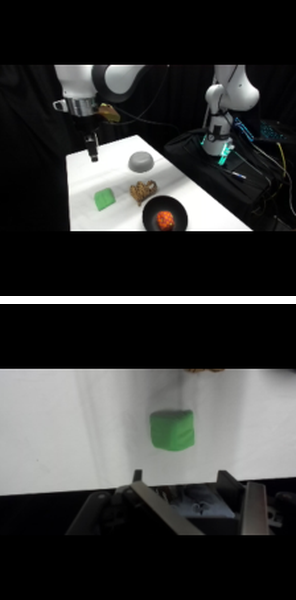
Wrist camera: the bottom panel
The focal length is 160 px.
**Question:** More than 4.8 cm wide: is that true of the green triangle at (x=172, y=430)? Yes or no?
**Answer:** yes

**Question:** please estimate depth for the green triangle at (x=172, y=430)
Measure in centimetres. Digits only.
**Answer:** 33.8

